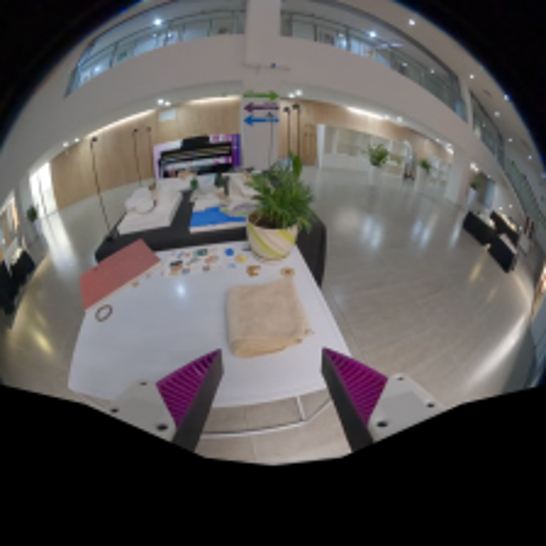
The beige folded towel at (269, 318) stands 3.5 cm high.
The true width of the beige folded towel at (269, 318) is 19.0 cm.
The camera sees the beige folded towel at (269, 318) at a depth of 53.6 cm.
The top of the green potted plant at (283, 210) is 31.5 cm above the tabletop.
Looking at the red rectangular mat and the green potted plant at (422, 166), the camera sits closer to the red rectangular mat.
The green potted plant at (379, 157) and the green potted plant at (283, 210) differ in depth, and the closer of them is the green potted plant at (283, 210).
